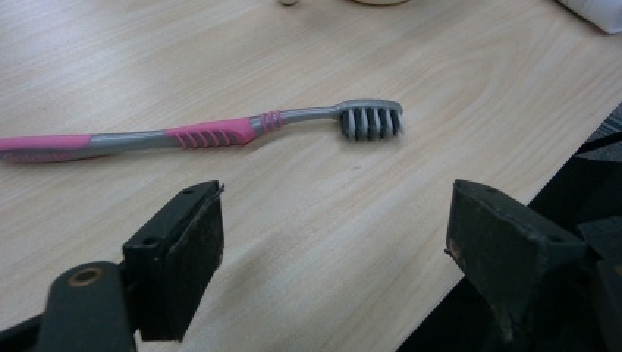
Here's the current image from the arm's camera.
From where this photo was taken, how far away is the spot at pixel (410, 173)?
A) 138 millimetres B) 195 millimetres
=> A) 138 millimetres
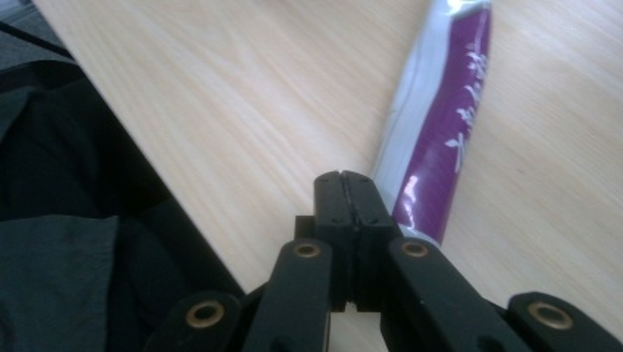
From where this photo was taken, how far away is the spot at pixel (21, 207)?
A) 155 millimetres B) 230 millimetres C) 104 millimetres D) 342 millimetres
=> B) 230 millimetres
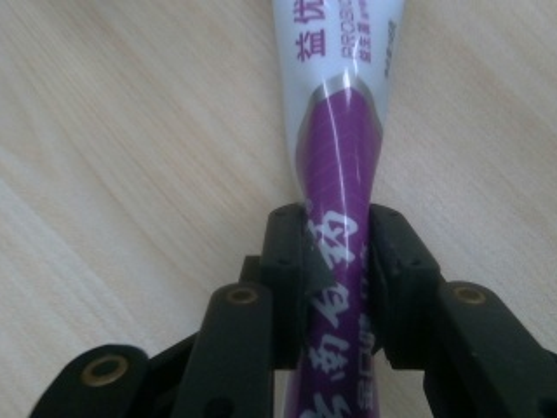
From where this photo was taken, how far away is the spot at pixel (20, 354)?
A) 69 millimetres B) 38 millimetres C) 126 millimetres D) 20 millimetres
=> C) 126 millimetres
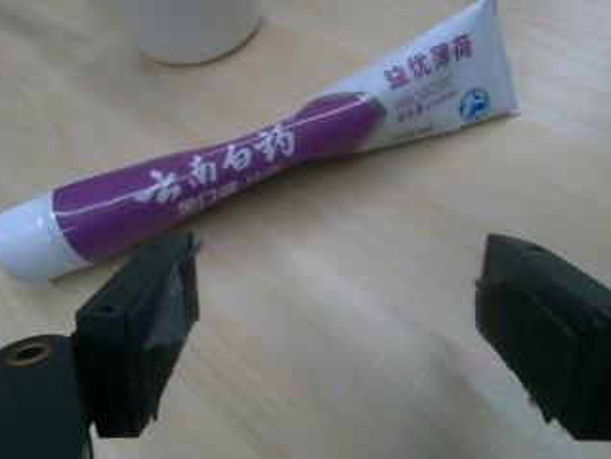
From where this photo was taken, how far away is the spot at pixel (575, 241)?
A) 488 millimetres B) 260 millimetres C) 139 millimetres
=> C) 139 millimetres
